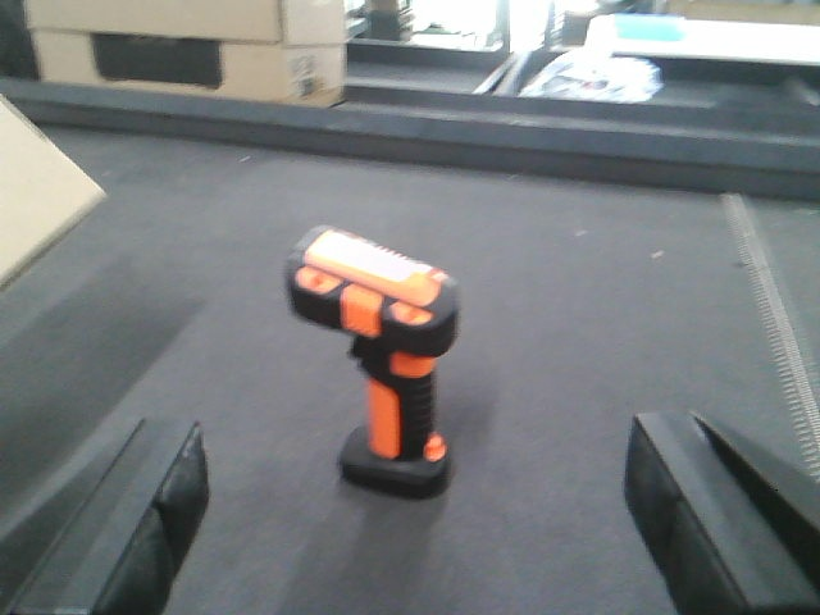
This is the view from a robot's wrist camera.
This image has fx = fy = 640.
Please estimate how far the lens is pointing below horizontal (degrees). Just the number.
34
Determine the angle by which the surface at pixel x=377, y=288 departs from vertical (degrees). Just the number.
62
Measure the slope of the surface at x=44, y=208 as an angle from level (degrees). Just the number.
53
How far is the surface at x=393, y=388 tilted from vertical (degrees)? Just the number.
5
